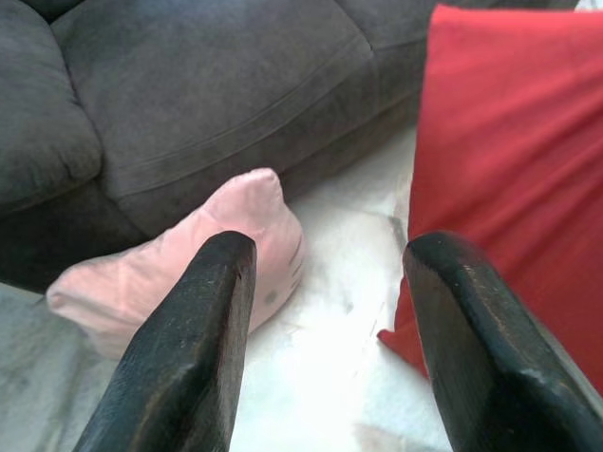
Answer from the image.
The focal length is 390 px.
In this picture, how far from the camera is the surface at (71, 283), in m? 0.538 m
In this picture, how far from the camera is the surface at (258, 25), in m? 0.589 m
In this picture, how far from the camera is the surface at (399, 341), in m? 0.667 m
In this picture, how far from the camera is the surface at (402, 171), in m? 0.902 m
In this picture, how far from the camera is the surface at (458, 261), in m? 0.080 m
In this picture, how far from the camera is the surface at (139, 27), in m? 0.629 m
